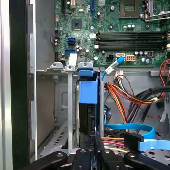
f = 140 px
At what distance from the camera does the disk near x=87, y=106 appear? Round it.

0.17 m

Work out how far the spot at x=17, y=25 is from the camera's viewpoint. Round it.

0.15 m

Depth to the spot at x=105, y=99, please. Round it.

0.32 m

